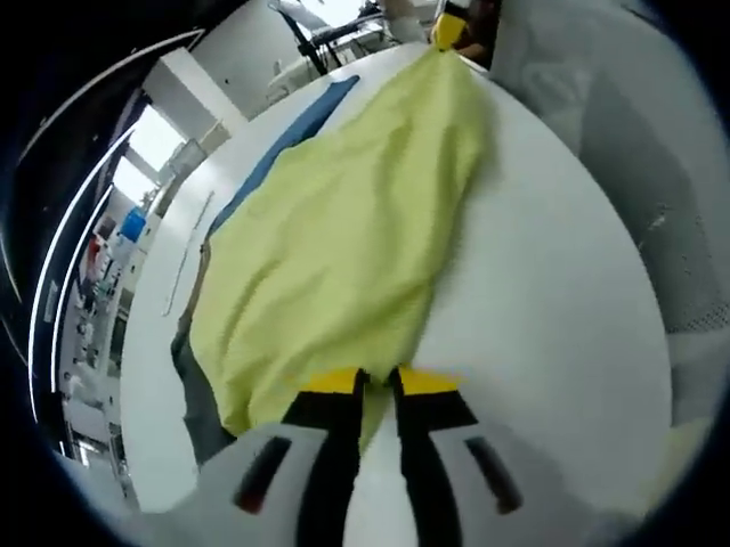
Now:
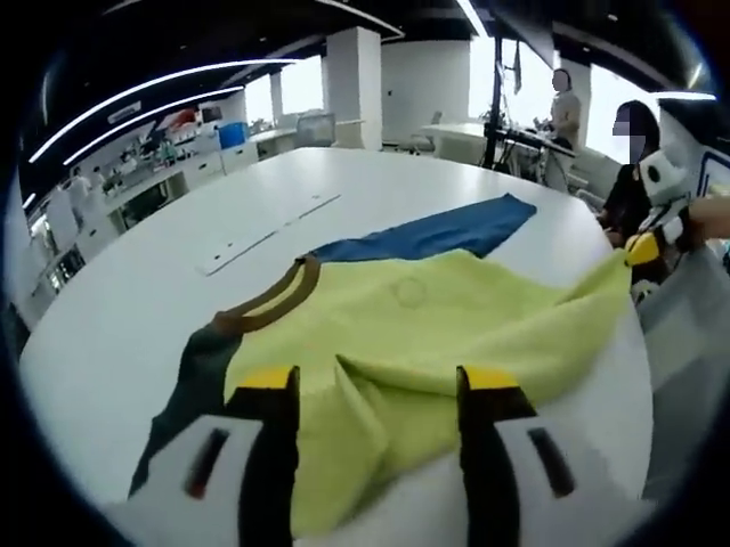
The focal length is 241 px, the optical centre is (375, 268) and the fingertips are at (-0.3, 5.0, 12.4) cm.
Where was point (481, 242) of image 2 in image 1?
[301, 134]
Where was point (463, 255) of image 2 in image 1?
[286, 152]
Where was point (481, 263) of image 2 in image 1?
[300, 146]
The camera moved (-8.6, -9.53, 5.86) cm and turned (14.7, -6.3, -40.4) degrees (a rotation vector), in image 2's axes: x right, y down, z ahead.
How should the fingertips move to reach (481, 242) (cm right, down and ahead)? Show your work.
Match in image 1: (301, 134)
Lens distortion: noticeable, but triangulation still works here
Without the rotation = (301, 134) rotated by (-14.7, 6.3, 40.4) degrees = (406, 198)
Shift in x = 406 - 481 = -75 px
Pixels from centre = 406 - 375 = 31 px
Depth = (focal length * move right - pixels from centre * move ahead) / shift = (241 * (-8.6) - 31 * 5.86) / (-75) = (-2072.6 - 181.66) / (-75) = -2254.26 / (-75) = 30.1 cm
Right of the camera: about 14.3 cm
Down from the camera: about -3.5 cm
From the fingertips = (right, down, depth) - fingertips = (14.3, -3.5, 30.1) - (-0.3, 5.0, 12.4) = (14.6, -8.5, 17.7) cm
Between the fingers? no
